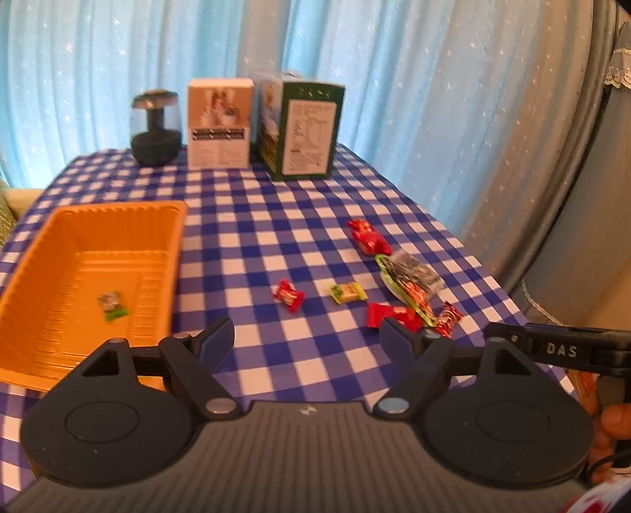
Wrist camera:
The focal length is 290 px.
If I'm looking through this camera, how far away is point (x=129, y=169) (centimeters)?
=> 55.7
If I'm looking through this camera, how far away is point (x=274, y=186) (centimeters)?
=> 55.3
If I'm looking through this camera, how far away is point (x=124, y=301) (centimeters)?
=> 30.0
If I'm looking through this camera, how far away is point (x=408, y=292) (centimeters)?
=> 34.0
